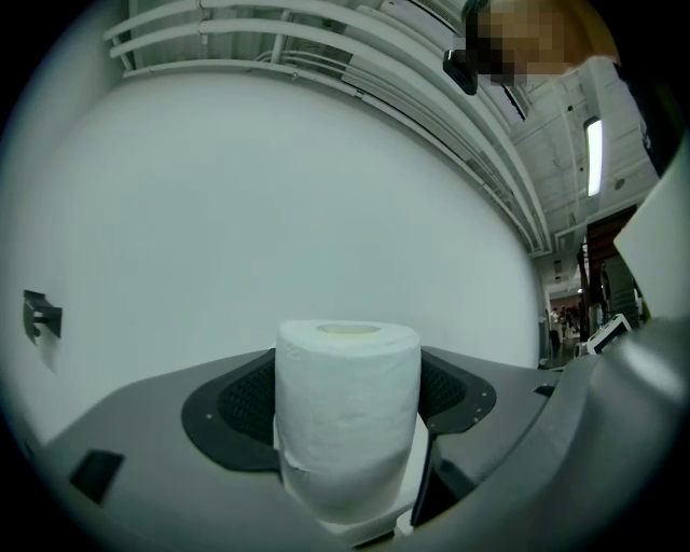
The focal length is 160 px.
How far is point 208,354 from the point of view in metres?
0.28

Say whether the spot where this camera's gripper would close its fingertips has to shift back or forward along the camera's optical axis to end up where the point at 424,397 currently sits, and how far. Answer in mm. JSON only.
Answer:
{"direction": "back", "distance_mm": 35}

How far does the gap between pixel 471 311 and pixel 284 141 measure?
1162 millimetres

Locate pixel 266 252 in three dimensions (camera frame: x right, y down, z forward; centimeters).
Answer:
(-20.4, -5.3, 39.0)

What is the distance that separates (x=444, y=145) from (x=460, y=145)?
14.5cm

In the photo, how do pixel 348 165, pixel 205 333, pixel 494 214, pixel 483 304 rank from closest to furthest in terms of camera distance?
pixel 205 333 → pixel 348 165 → pixel 483 304 → pixel 494 214

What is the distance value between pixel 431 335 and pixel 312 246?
1.778ft

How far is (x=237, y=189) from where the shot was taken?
0.39 m

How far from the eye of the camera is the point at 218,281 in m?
0.32

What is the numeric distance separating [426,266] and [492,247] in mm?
1014

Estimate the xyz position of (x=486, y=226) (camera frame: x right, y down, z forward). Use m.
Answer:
(1.238, -0.414, 1.147)

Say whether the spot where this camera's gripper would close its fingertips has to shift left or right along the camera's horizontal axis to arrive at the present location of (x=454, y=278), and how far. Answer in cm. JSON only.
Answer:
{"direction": "right", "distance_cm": 51.8}

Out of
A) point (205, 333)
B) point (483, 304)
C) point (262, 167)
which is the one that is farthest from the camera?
point (483, 304)

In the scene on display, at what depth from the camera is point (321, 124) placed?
1.983 feet

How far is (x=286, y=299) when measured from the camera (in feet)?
1.26

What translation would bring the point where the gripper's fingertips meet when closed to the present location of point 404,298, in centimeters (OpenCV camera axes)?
(19.5, 3.2, 43.5)

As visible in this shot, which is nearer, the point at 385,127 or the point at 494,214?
the point at 385,127

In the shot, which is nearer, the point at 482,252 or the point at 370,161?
the point at 370,161

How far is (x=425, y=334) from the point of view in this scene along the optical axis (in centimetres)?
55.0

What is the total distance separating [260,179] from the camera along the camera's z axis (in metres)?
0.42

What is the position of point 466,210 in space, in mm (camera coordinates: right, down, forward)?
(889, -468, 1005)

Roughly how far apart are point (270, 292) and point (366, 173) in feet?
1.97

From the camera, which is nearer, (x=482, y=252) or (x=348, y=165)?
(x=348, y=165)

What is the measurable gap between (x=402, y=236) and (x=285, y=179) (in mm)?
471

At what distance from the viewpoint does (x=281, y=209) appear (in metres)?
0.43

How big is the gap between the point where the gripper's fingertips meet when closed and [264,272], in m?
0.34

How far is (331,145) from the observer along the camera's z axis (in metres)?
0.59
